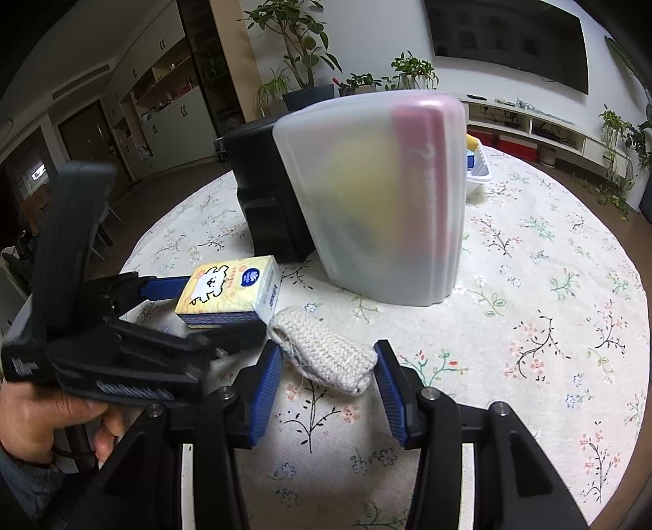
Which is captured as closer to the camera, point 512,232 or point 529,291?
point 529,291

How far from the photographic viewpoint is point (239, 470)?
0.341 feet

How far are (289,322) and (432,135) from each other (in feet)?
0.357

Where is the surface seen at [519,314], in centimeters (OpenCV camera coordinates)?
(13.2, 2.1, 13.3)

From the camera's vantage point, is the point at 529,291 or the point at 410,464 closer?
the point at 410,464

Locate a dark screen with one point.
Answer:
[509,40]

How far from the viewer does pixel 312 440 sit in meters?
0.113

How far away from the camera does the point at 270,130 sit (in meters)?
0.145

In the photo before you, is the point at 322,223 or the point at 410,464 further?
the point at 322,223

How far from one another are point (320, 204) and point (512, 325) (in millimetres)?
145

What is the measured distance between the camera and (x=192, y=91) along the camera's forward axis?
182.6 cm

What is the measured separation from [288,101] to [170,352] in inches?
82.60

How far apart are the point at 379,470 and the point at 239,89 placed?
104.27 inches

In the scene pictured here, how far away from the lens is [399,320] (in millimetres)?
154

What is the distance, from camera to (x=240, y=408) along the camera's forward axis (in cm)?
7.2

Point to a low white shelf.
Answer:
(542, 122)

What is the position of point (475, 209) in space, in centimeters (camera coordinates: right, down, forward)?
(15.4, -7.6, 21.6)

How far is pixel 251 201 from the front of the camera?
0.178 meters

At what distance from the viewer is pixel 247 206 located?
0.593 feet
